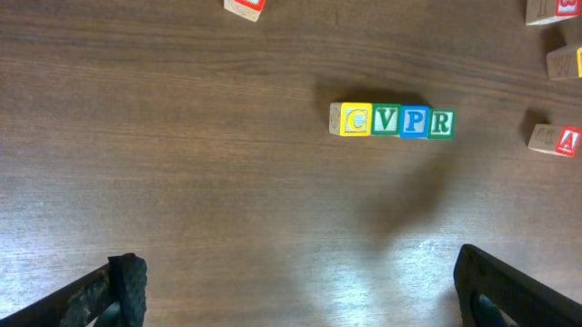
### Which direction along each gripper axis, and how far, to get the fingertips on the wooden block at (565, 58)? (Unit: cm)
29.7cm right, 3.5cm up, 26.6cm forward

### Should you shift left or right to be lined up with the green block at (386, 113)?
right

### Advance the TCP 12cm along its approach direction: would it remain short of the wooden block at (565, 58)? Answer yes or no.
yes

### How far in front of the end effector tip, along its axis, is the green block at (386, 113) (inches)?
7.7in

